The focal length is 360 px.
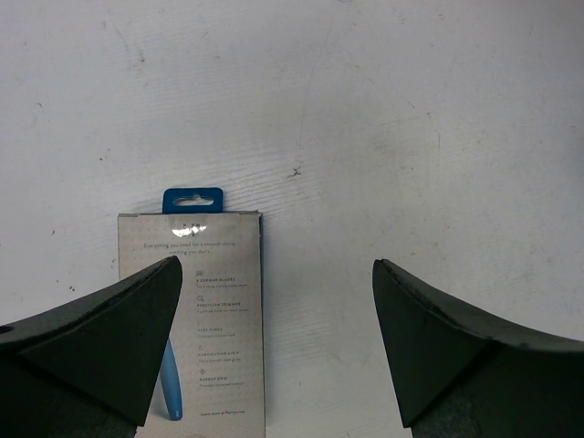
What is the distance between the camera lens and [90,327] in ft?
0.269

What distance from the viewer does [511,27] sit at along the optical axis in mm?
344

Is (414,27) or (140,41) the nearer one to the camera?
(140,41)

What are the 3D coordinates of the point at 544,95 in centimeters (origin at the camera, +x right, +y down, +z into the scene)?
(24.8, -12.5, 34.6)

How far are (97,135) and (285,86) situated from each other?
172mm

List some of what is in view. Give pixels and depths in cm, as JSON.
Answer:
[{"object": "blue-grey razor box", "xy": [219, 319], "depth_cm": 28.5}]

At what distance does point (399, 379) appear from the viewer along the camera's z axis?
0.116 metres

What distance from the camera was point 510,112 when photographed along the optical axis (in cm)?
34.3

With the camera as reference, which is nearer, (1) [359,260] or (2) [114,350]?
(2) [114,350]

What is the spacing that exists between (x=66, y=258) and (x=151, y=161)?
0.112 m

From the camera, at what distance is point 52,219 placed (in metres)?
0.307

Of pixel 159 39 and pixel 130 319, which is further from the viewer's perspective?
pixel 159 39

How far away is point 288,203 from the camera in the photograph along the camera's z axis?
0.325 meters

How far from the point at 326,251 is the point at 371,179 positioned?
79mm

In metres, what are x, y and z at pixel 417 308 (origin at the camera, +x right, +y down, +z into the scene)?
(0.035, 0.023, 0.098)

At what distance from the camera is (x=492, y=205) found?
0.341 metres

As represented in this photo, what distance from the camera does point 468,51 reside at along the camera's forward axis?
340 millimetres

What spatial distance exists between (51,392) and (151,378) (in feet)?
0.172
